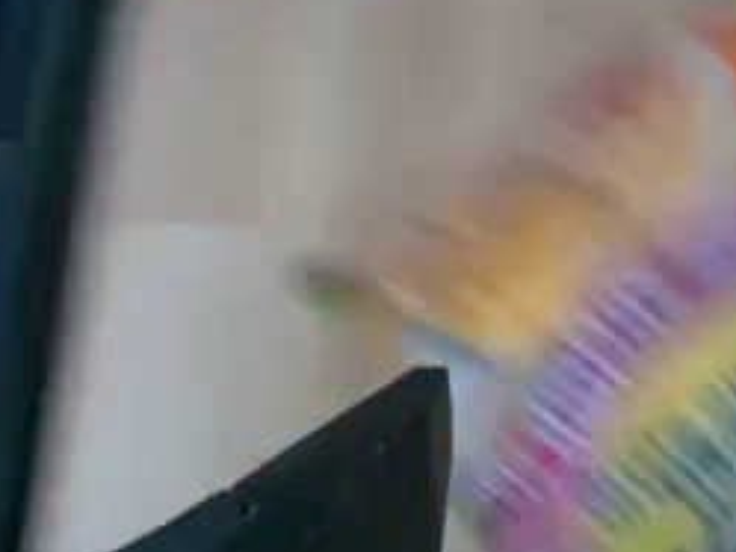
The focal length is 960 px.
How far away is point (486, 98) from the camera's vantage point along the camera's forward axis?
230 millimetres

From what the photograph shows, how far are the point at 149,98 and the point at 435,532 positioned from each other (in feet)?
0.634

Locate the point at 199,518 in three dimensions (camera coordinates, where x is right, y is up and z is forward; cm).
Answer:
(-1.2, -1.8, 7.4)

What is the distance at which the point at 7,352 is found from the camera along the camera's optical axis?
256 mm

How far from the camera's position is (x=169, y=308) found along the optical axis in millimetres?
248

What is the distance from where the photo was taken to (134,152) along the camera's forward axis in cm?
26.4

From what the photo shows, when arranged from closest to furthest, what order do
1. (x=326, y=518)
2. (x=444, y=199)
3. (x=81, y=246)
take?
1. (x=326, y=518)
2. (x=444, y=199)
3. (x=81, y=246)

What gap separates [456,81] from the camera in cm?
23.4

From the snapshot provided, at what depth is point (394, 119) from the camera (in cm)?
23.8

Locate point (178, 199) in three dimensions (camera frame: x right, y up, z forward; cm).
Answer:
(-4.5, 1.9, 25.5)

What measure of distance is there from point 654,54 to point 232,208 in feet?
0.361

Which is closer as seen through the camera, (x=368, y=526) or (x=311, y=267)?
(x=368, y=526)

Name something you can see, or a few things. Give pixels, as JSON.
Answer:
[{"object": "green-edged packet", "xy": [725, 317]}]

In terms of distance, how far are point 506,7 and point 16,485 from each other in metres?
0.164

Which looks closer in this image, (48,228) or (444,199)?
(444,199)

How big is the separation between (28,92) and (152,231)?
0.179ft

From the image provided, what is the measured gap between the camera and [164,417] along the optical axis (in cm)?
24.1

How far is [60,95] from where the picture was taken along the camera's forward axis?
273mm
